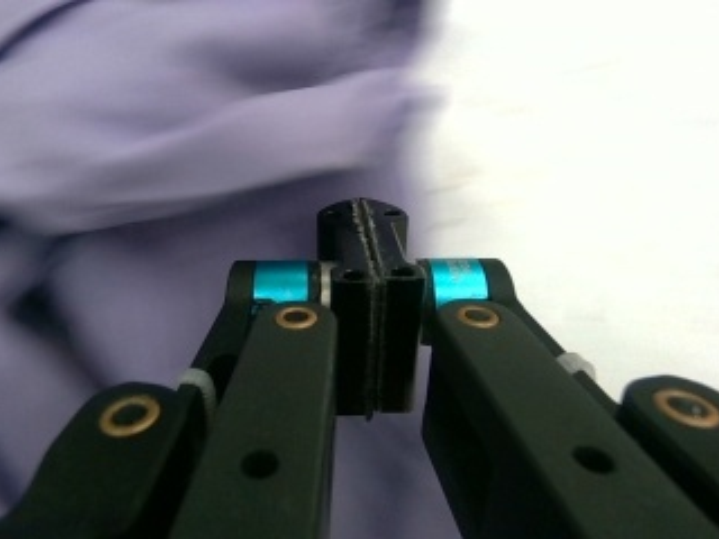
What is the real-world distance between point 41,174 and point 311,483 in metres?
0.101

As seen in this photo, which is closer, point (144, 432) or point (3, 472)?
point (144, 432)

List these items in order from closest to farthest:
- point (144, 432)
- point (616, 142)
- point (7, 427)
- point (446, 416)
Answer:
point (144, 432) < point (446, 416) < point (7, 427) < point (616, 142)

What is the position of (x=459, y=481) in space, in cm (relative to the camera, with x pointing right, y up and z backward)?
(1.5, -3.3, -7.6)

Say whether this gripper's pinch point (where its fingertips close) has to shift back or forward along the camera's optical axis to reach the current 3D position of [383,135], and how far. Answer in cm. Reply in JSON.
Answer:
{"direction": "forward", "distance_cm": 4.0}

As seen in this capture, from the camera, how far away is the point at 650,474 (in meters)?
0.052

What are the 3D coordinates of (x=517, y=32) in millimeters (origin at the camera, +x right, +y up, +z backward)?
(60, 90, -190)

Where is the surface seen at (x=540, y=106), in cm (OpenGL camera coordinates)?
(5.9, 5.4, -16.6)

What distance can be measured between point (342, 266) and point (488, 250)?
6.0 cm

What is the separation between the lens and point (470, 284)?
92 millimetres

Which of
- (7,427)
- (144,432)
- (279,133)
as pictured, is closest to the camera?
(144,432)

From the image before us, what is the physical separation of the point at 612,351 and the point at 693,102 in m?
0.095

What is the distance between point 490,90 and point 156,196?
0.388 feet

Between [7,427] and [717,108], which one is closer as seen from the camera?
[7,427]

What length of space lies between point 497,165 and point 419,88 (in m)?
0.045

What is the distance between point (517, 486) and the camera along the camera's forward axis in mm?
56

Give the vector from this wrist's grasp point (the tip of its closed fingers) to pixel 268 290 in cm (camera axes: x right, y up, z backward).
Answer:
(-1.6, 0.2, 2.5)

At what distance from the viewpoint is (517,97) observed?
0.169m

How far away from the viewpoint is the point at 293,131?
0.429 ft

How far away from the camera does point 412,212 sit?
0.143 metres

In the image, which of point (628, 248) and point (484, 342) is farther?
point (628, 248)

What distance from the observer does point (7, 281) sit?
111mm

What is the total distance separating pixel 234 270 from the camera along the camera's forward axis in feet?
0.299

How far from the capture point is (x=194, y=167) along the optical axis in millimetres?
120

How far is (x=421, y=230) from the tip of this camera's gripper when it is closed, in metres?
0.039

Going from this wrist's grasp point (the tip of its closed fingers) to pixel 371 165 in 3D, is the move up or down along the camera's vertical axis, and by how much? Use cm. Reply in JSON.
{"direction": "up", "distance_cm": 3.8}

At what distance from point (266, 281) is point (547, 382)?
49mm
